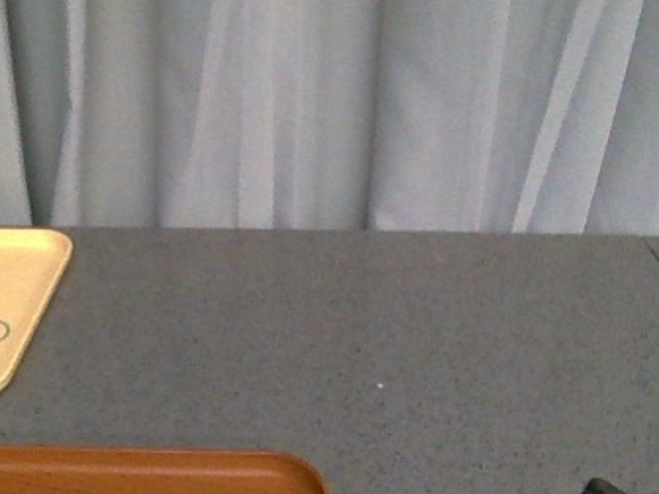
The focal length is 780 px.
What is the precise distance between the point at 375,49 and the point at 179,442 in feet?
1.169

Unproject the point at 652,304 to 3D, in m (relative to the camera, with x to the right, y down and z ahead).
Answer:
(0.245, 0.046, 0.636)

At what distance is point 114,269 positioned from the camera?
634 mm

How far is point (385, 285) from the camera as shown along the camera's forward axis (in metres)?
0.638

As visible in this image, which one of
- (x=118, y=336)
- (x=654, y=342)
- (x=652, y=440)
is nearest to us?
(x=652, y=440)

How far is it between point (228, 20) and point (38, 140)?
20.1 centimetres

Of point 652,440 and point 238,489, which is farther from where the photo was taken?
point 652,440

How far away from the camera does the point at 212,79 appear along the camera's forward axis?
2.076ft

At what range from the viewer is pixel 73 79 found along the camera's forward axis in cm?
62.6

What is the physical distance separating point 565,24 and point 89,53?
14.31 inches

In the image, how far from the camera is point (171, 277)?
0.627m

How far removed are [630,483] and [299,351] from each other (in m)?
0.220

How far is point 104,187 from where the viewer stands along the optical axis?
69.4cm

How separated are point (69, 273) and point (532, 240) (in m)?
0.403

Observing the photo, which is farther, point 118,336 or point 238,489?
point 118,336

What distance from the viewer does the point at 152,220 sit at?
0.712 m

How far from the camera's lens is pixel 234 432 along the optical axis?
1.527 feet

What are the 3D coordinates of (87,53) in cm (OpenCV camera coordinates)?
(-19.6, -15.6, 62.6)

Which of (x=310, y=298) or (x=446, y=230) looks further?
(x=446, y=230)

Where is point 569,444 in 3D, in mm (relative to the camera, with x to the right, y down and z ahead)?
(143, 119, 482)

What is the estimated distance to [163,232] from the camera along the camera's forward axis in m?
0.698

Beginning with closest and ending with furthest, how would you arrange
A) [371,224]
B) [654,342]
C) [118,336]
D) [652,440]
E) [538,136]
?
[652,440] → [118,336] → [654,342] → [538,136] → [371,224]

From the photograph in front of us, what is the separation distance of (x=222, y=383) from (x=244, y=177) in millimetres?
226
